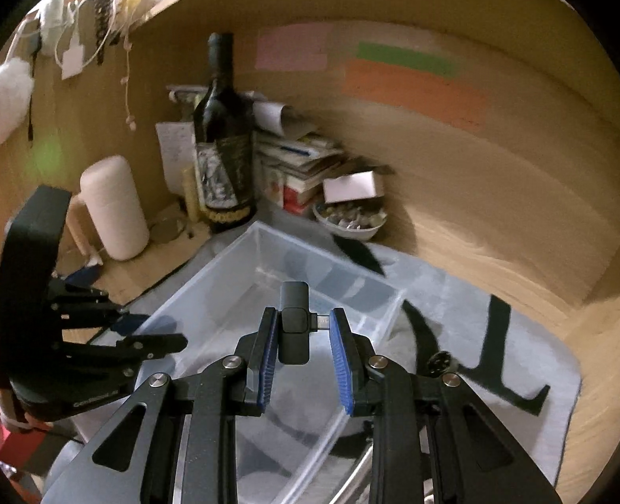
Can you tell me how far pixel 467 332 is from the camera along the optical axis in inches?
9.82

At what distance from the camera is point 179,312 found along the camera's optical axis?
182 mm

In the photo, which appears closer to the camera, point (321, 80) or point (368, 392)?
point (368, 392)

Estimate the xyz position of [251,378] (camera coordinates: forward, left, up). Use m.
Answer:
(0.070, 0.019, -0.041)

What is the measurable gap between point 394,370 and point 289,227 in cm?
28.6

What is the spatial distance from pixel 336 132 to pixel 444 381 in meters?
0.38

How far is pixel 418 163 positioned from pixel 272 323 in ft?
1.04

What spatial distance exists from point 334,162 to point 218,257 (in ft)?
0.75

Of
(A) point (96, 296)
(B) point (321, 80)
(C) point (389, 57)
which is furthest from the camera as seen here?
(B) point (321, 80)

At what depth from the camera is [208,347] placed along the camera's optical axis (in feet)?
0.72

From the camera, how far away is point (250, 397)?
0.06 meters

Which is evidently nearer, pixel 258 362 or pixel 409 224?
pixel 258 362

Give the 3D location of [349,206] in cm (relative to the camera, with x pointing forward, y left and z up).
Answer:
(34.0, -5.6, 6.5)

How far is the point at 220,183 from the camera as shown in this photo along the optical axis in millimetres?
275

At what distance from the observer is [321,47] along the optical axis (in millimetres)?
280

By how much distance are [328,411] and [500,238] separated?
337mm

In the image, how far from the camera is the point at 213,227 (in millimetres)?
323

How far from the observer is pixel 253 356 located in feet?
0.27

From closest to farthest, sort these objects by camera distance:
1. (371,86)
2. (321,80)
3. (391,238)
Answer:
(371,86), (321,80), (391,238)

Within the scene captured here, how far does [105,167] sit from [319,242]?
0.32 metres

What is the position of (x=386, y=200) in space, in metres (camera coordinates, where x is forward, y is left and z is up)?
(0.377, -0.125, 0.083)

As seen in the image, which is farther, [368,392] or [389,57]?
[389,57]

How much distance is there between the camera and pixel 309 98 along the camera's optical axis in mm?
348
